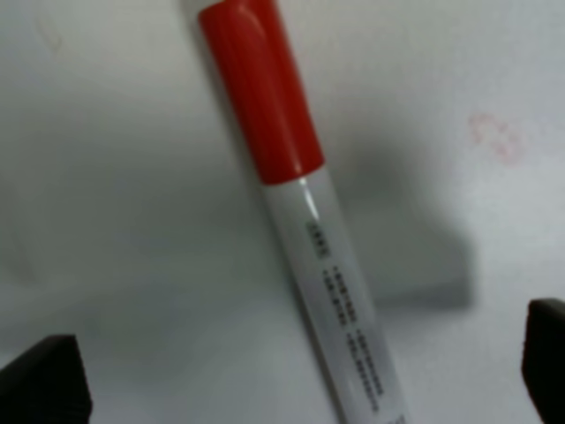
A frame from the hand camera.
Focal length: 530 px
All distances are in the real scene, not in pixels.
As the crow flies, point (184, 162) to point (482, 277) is 8.1 cm.
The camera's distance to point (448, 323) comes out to 14.2 cm.
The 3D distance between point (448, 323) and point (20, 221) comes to 11.0 cm.
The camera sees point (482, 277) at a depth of 13.8 cm.
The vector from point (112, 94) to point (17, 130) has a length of 2.3 cm.
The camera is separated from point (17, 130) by 12.2 cm.
